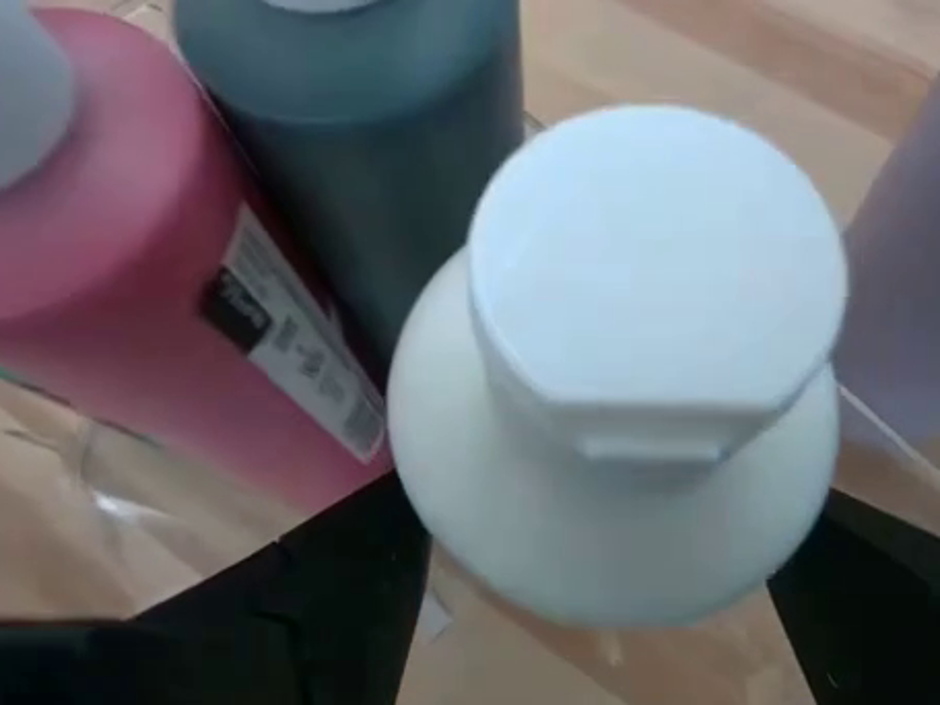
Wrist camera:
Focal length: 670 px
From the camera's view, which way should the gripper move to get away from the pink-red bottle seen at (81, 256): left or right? right
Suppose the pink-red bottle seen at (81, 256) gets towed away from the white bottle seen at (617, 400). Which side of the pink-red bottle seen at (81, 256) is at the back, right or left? right
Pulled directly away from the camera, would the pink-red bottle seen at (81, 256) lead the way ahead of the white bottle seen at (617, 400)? yes
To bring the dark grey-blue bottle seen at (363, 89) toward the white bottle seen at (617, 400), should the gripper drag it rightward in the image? yes
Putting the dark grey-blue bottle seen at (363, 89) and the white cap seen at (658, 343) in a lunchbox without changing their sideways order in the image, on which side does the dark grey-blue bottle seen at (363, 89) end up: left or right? left
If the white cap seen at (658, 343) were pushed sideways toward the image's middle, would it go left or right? left
